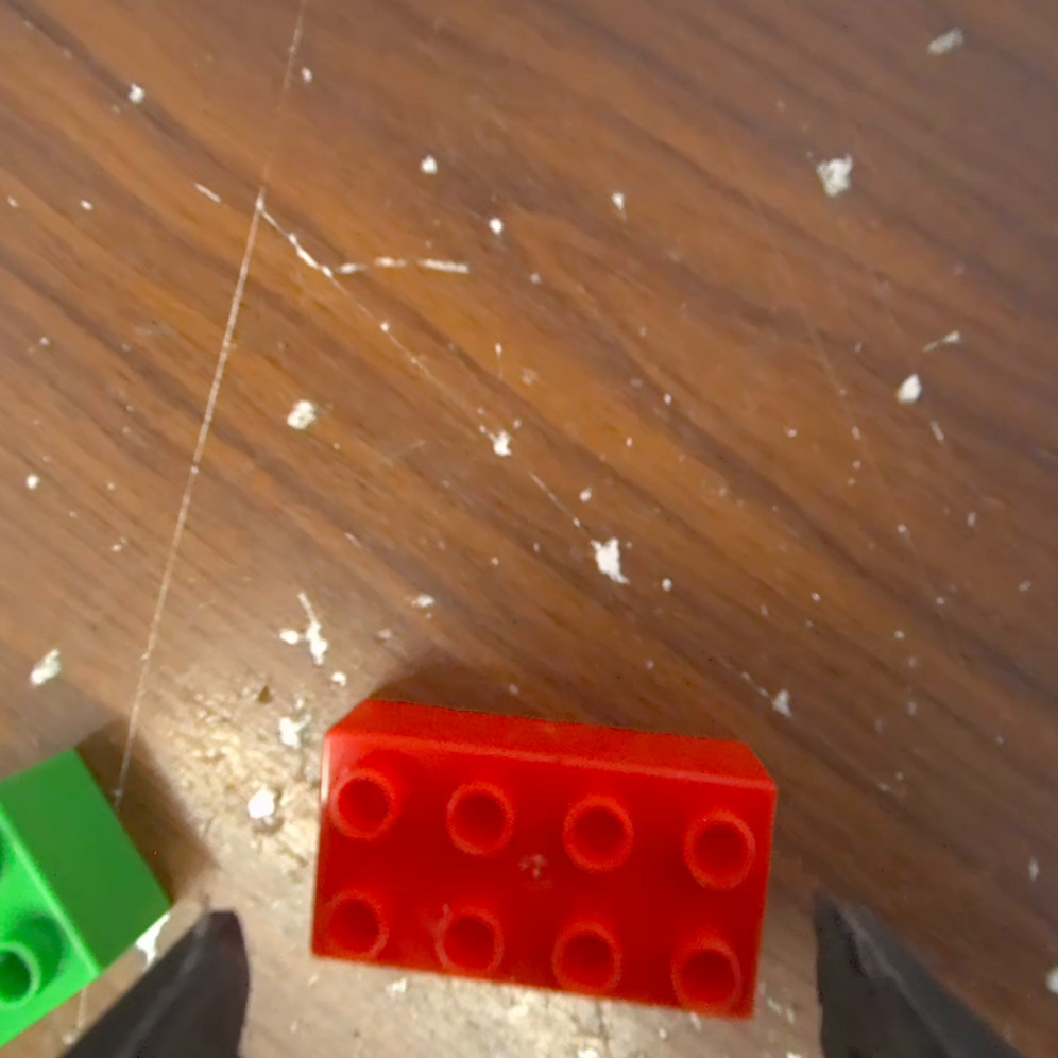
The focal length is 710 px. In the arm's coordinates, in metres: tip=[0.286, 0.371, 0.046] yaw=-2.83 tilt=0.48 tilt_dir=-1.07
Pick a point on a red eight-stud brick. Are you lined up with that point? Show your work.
Red eight-stud brick: pixel (542, 862)
Where the gripper would land: (516, 937)
Offset right in the picture: about 0.003 m
Offset up in the picture: about 0.010 m
Picture right, in the arm's axes = (cos(yaw), sin(yaw)) = (cos(-2.83), sin(-2.83)) = (-0.952, -0.307)
Picture up, in the arm's axes = (-sin(yaw), cos(yaw)) = (0.307, -0.952)
Move = offset right * picture right + offset up * picture up = 0.003 * (-0.952, -0.307) + 0.010 * (0.307, -0.952) = (0.000, -0.010) m
New position = tip + move = (0.286, 0.371) + (0.000, -0.010) = (0.286, 0.361) m
Length of the move = sqrt(0.000^2 + (-0.010)^2) = 0.010 m
Lined up (within 0.02 m)? 0.010 < 0.02, so yes
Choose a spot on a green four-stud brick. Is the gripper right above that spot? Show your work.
Green four-stud brick: pixel (1, 918)
Where the gripper would land: (516, 937)
Offset right in the picture: about -0.077 m
Offset up in the picture: about -0.001 m
Picture right, in the arm's axes = (cos(yaw), sin(yaw)) = (cos(-2.83), sin(-2.83)) = (-0.952, -0.307)
Picture up, in the arm's axes = (-sin(yaw), cos(yaw)) = (0.307, -0.952)
Move = offset right * picture right + offset up * picture up = -0.077 * (-0.952, -0.307) + (-0.001) * (0.307, -0.952) = (0.073, 0.025) m
New position = tip + move = (0.286, 0.371) + (0.073, 0.025) = (0.359, 0.396) m
Length of the move = sqrt(0.073^2 + 0.025^2) = 0.077 m
Lined up (within 0.02 m)? 0.077 >= 0.02, so no
